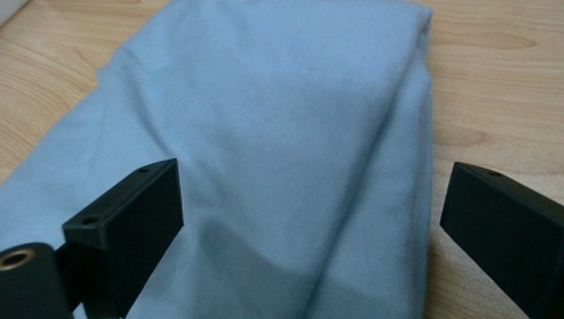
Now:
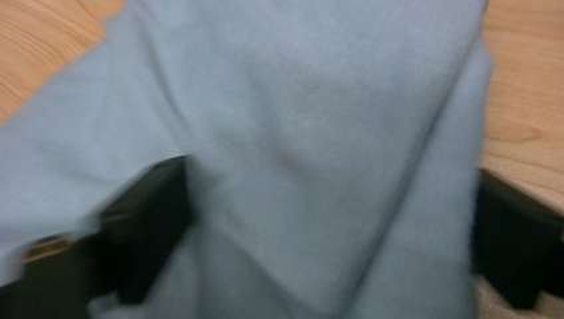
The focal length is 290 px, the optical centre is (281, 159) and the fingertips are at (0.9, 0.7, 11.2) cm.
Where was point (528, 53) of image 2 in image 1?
[475, 63]
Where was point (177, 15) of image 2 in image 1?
[160, 60]
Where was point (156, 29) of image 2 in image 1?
[142, 75]
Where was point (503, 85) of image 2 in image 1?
[453, 94]
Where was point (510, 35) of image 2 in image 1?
[458, 48]
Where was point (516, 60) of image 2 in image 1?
[464, 70]
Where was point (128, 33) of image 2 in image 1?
[117, 81]
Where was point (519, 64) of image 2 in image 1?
[466, 74]
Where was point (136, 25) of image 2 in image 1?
[124, 74]
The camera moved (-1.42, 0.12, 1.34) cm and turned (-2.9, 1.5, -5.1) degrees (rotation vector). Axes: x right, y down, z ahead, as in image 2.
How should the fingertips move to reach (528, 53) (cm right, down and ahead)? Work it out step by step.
Same point in image 1: (475, 63)
Lens distortion: small
With the camera's turn undone = (475, 63) rotated by (2.9, -1.5, 5.1) degrees = (476, 66)
Parallax in x = 476 − 528 = -52 px
Pixels from centre = 476 − 281 = 195 px
Depth = (focal length × move right − pixels from centre × move ahead) / parallax = (290 × (-1.42) − 195 × 1.34) / (-52) = (-411.8 − 261.3) / (-52) = -673.1 / (-52) = 12.9 cm
Right of the camera = (x − centre x) × depth / focal length = (528 − 281) × 12.9 / 290 = 11.0 cm
Down from the camera = (y − centre y) × depth / focal length = (53 − 159) × 12.9 / 290 = -4.7 cm
From the fingertips = (right, down, depth) − fingertips = (11.0, -4.7, 12.9) − (0.9, 0.7, 11.2) = (10.1, -5.4, 1.7) cm
Between the fingers? no
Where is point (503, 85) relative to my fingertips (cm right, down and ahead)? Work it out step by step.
Same point in image 1: (453, 94)
Lens distortion: small
With the camera's turn undone = (453, 94) rotated by (2.9, -1.5, 5.1) degrees = (450, 95)
Parallax in x = 450 − 503 = -53 px
Pixels from centre = 450 − 281 = 169 px
Depth = (focal length × move right − pixels from centre × move ahead) / parallax = (290 × (-1.42) − 169 × 1.34) / (-53) = (-411.8 − 226.46) / (-53) = -638.26 / (-53) = 12.0 cm
Right of the camera = (x − centre x) × depth / focal length = (503 − 281) × 12.0 / 290 = 9.2 cm
Down from the camera = (y − centre y) × depth / focal length = (85 − 159) × 12.0 / 290 = -3.1 cm
From the fingertips = (right, down, depth) − fingertips = (9.2, -3.1, 12.0) − (0.9, 0.7, 11.2) = (8.3, -3.8, 0.8) cm
Between the fingers? no
